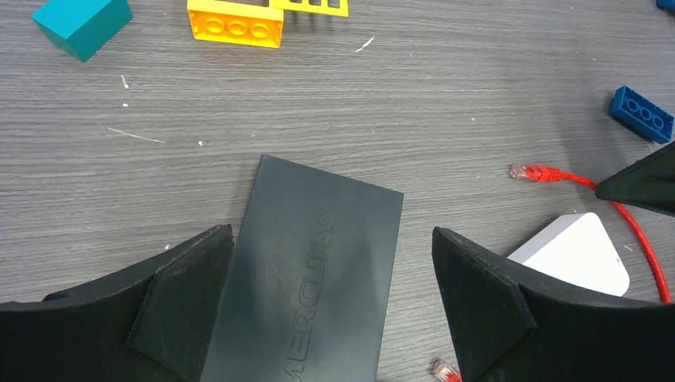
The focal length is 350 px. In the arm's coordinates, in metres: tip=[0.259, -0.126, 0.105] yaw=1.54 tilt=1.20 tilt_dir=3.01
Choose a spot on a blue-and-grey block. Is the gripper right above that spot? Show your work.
Blue-and-grey block: at (634, 111)
Spot straight below the gripper: (306, 254)
Gap right in the image ≈ 0.321 m
Gap up in the image ≈ 0.150 m
Image right, in the arm's axes = (cos(yaw), sin(yaw)) = (cos(1.54), sin(1.54)) = (0.031, 1.000)
Image up, in the arm's axes = (-sin(yaw), cos(yaw)) = (-1.000, 0.031)
Move = gap right × image right + gap up × image up = 0.321 × (0.031, 1.000) + 0.150 × (-1.000, 0.031) = (-0.140, 0.326) m
Goal = tip + move = (0.259, -0.126) + (-0.140, 0.326) = (0.119, 0.200) m
Length of the move = √((-0.140)² + 0.326²) = 0.355 m
Lined up (within 0.02 m)? 0.355 ≥ 0.02, so no
